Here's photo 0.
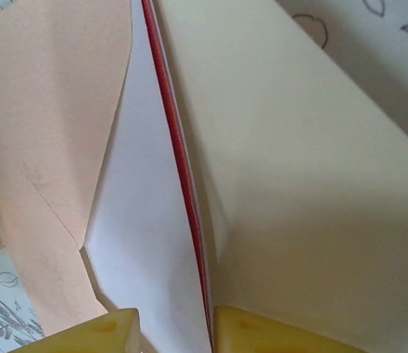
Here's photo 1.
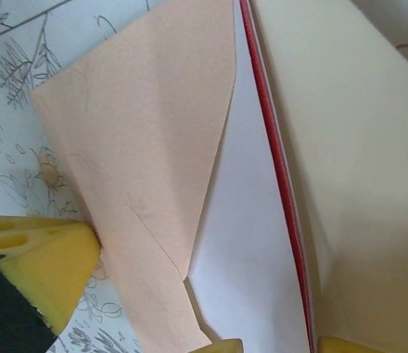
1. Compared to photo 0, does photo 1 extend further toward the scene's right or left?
left
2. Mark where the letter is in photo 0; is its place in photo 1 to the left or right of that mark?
right
